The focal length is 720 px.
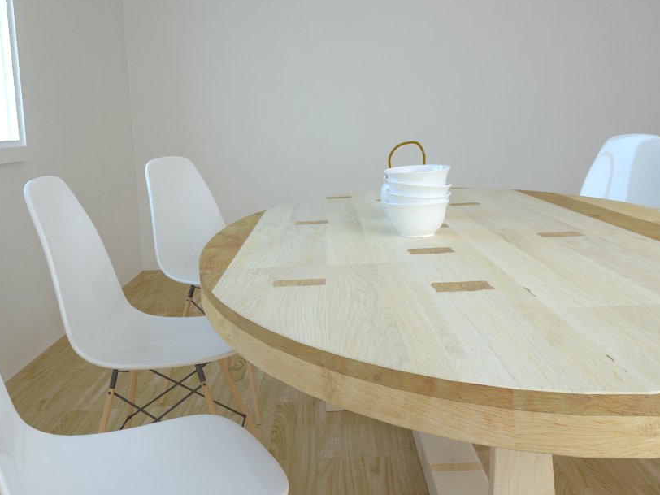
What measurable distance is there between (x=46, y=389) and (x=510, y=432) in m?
2.52

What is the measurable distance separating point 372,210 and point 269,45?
122 inches

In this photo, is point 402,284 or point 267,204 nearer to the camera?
point 402,284

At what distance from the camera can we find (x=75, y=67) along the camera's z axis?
390 cm

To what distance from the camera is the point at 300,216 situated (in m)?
2.13

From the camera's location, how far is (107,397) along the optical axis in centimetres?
173

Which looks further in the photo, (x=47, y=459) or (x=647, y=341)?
(x=47, y=459)

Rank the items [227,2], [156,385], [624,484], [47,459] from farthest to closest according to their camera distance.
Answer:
[227,2] > [156,385] > [624,484] > [47,459]

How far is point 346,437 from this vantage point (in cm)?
233

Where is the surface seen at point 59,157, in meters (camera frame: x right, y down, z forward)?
(-1.39, -0.46, 3.63)

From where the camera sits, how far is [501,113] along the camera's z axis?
5040mm

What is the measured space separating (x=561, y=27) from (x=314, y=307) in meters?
4.49

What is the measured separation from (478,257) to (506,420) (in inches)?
26.9

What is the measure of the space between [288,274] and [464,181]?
3.97 meters

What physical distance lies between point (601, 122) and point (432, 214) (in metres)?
3.90

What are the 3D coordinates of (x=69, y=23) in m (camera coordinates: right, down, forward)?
(-1.42, -1.22, 3.83)

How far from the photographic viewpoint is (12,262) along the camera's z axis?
10.0ft

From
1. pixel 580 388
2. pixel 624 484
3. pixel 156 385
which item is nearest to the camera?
pixel 580 388

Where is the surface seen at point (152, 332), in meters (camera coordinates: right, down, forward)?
(-0.48, 0.23, 1.96)

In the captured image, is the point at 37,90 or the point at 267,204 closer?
the point at 37,90

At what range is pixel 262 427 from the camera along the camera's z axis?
2429mm

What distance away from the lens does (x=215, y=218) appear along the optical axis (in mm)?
2869

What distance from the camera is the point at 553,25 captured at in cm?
494
